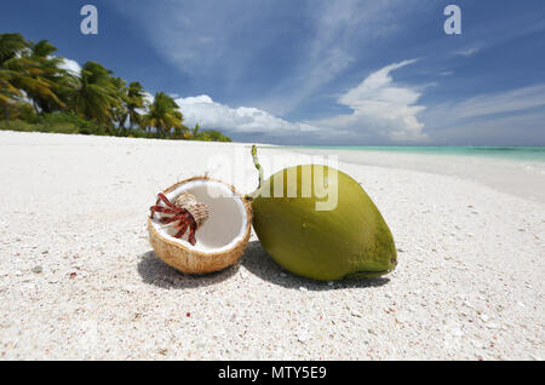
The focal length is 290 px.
What's the distance to the green coconut from the camera position, in meters? Answer in JSON.

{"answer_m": 0.428}

Measure the width of the green coconut from the image. In meters, please. Answer in JSON.

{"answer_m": 0.169}

Give me the longest visible dimension of the green coconut. In meters, please. Answer in JSON.

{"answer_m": 0.240}

